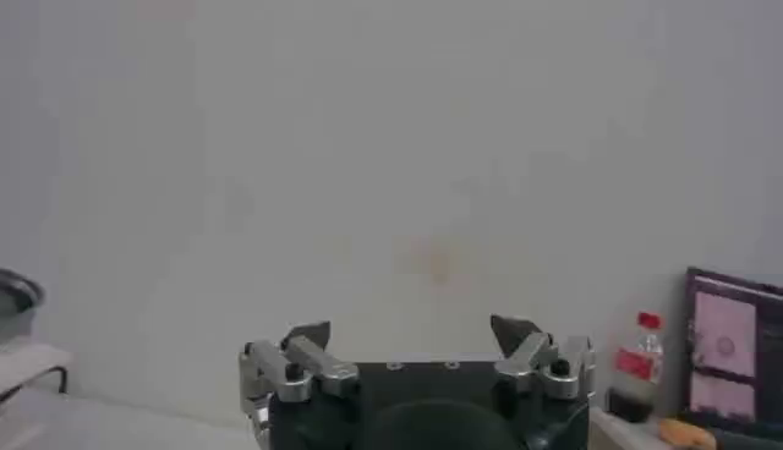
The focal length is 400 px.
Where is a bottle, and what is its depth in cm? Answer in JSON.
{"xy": [640, 354], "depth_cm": 59.6}
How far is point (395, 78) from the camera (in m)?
0.61
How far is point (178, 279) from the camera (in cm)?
59.3
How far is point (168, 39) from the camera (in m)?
0.58
